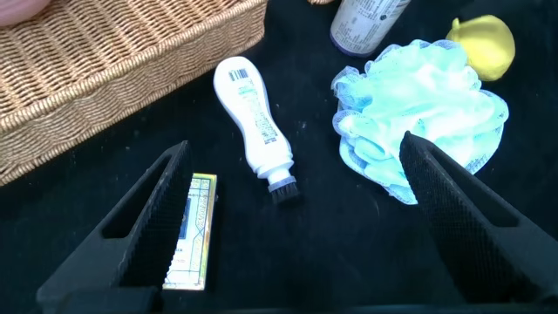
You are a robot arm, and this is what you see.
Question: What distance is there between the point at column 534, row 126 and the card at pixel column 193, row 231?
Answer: Roughly 17.0 in.

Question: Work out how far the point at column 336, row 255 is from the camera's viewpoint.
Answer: Roughly 10.4 in.

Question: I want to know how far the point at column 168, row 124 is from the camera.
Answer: Roughly 11.1 in.

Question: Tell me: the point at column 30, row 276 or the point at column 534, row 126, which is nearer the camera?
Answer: The point at column 30, row 276.

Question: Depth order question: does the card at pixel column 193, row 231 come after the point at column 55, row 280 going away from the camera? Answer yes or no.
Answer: Yes.

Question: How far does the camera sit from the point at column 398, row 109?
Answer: Roughly 8.9 in.

